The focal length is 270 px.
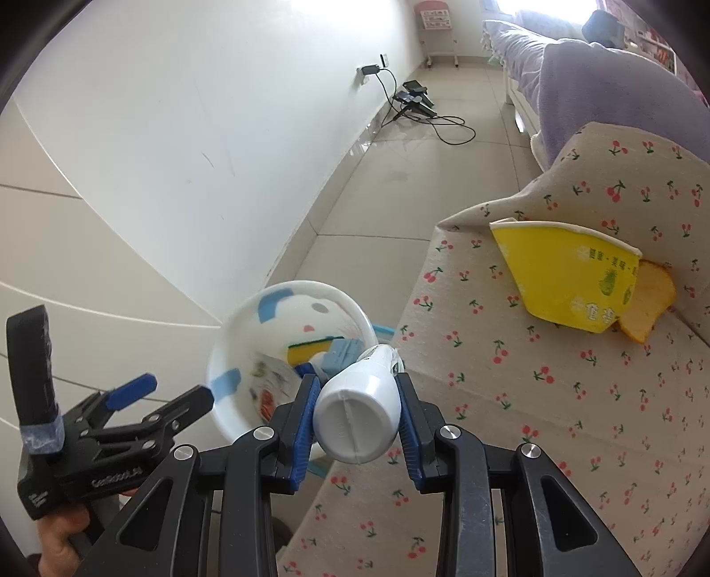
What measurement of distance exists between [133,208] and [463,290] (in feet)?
1.566

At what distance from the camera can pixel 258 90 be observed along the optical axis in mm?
455

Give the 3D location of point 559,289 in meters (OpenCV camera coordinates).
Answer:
(0.141, -0.016, 0.152)

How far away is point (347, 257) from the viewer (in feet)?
2.331

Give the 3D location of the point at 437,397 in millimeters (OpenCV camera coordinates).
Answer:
(58, 61, 183)

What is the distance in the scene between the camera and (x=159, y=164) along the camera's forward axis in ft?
1.057

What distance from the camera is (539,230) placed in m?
0.153

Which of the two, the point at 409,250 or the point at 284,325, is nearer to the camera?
the point at 284,325

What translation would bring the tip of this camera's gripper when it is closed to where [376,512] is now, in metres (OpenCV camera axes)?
(0.013, 0.104, 0.024)

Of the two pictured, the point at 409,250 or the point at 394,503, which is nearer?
the point at 394,503

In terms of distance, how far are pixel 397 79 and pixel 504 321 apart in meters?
1.666

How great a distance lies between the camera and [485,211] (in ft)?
0.710

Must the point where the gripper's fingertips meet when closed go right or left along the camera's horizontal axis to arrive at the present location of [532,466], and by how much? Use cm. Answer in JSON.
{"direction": "right", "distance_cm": 4.6}

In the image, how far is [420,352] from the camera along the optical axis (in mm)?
203

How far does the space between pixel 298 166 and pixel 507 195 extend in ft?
2.009

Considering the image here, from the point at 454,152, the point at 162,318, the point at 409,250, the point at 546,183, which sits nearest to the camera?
the point at 546,183

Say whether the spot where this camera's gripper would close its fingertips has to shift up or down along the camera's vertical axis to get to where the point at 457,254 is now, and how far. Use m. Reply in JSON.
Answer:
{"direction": "up", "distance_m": 0.088}

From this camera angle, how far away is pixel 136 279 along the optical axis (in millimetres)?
260

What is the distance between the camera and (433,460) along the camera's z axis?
0.222 ft

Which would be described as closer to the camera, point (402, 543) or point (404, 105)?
point (402, 543)

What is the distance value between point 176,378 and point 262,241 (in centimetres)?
38.8

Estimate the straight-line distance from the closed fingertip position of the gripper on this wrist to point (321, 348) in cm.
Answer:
22.7

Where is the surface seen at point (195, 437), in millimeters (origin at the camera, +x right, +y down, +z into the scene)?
(-261, 203, 353)

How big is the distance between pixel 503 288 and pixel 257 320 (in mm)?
266

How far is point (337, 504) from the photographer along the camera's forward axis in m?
0.162

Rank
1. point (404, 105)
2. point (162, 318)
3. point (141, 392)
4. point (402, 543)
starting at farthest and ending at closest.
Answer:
point (404, 105) > point (162, 318) > point (141, 392) > point (402, 543)

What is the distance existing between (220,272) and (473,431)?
0.526 meters
